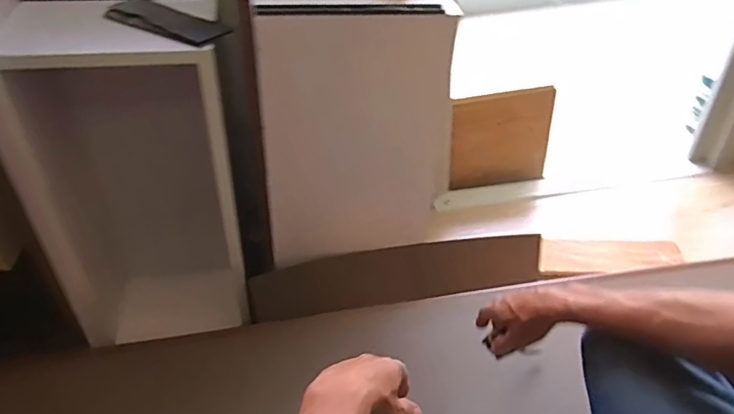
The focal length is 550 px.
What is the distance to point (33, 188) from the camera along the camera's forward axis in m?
0.896

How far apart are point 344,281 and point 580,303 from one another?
2.115 feet

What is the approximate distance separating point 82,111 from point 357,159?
1.712 ft

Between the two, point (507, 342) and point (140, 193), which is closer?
point (507, 342)

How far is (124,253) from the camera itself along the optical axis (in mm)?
1155

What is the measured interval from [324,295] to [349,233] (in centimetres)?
14.2

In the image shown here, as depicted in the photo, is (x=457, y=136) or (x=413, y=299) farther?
(x=457, y=136)

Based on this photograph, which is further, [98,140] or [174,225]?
[174,225]

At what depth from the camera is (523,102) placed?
150.8cm

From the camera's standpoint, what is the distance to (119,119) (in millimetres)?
1081

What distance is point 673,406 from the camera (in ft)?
1.601

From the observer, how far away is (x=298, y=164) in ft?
3.195

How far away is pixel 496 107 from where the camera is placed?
1516 millimetres

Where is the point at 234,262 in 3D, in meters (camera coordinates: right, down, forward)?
(-0.268, 0.111, 1.102)

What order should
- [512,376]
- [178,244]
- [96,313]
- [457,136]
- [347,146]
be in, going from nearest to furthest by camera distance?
1. [512,376]
2. [347,146]
3. [96,313]
4. [178,244]
5. [457,136]

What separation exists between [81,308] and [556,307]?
0.919 m

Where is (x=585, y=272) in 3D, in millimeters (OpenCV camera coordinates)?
(525, 156, 1310)

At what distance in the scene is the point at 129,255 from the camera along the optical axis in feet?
3.820

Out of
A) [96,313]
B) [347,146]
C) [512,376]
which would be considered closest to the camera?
[512,376]

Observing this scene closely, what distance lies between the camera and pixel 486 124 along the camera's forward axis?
153.9cm

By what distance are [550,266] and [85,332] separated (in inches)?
41.46

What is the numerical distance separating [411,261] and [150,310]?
23.42 inches

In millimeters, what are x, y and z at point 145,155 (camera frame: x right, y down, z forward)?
(-462, -107, 1141)
